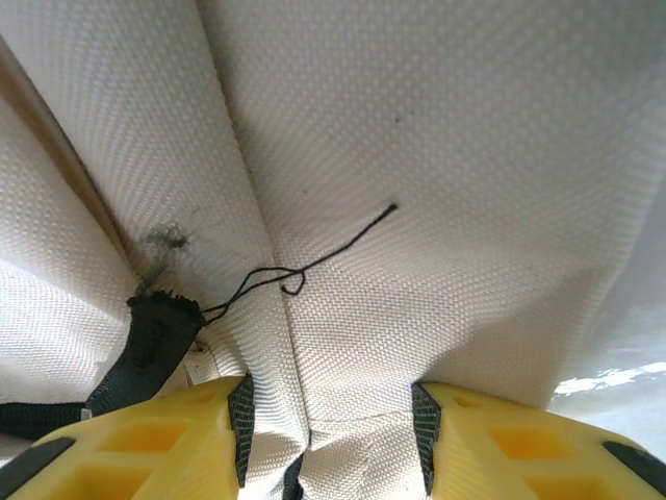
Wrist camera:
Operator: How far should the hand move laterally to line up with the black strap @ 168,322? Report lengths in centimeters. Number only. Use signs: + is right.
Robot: -2.8
